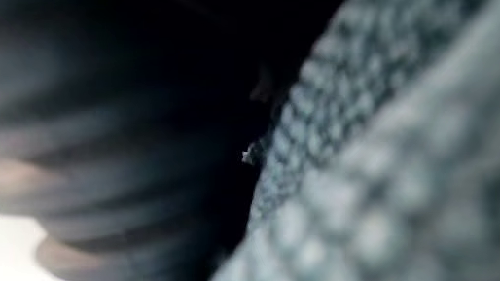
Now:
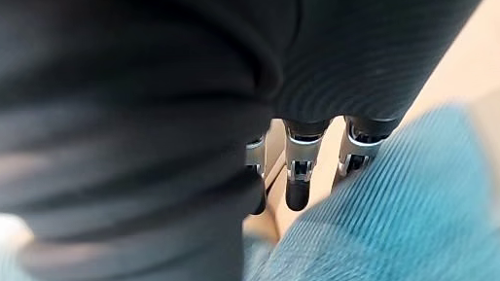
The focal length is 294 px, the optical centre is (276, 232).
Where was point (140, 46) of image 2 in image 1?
on the gripper
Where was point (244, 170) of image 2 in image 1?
on the gripper
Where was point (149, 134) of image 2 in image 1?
on the gripper
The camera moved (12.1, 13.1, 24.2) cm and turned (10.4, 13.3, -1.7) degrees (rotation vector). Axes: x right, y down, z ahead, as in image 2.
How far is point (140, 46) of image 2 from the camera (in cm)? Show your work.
Same point in image 1: it moves with the camera, so can't triangulate
Depth: about 3.8 cm
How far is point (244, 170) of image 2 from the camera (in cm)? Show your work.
Same point in image 1: it moves with the camera, so can't triangulate
Depth: about 6.4 cm
